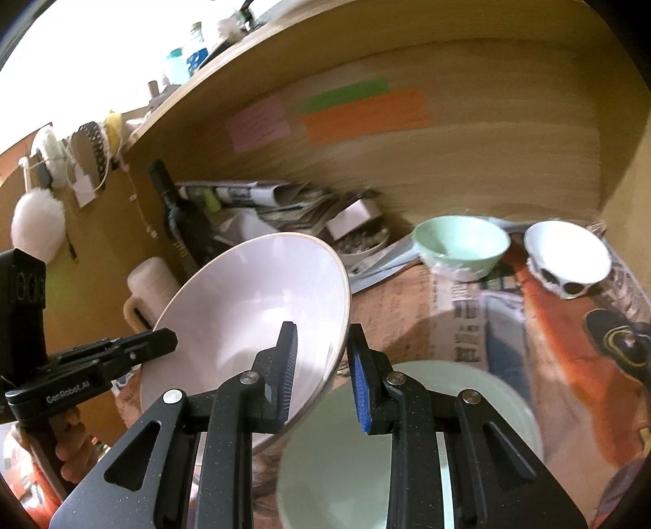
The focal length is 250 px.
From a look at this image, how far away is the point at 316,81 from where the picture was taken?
0.335 m

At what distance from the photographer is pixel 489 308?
0.841 feet

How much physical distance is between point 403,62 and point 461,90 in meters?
0.096

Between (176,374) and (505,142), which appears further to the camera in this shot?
(505,142)

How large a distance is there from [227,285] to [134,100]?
1.663 ft

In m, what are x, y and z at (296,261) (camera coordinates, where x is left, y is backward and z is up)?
(0.015, -0.170, 0.005)

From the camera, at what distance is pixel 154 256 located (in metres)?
0.373

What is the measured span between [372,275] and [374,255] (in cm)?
3.4

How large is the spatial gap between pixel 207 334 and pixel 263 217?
0.805 ft

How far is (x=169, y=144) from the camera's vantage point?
1.328ft

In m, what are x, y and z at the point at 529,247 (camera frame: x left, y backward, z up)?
(-0.284, -0.248, 0.029)

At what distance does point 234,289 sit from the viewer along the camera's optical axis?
7.76 inches

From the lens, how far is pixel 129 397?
0.278 metres

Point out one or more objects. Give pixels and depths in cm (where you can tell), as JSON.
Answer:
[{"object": "pale green plate", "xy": [346, 468], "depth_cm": 15.7}, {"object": "white bowl", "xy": [568, 254]}, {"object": "mint green bowl", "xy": [462, 246], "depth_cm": 36.2}]

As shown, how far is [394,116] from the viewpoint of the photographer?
32.8 centimetres

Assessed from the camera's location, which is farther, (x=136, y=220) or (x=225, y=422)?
(x=136, y=220)

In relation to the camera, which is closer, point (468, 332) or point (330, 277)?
point (330, 277)

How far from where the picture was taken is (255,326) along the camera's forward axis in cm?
19.0
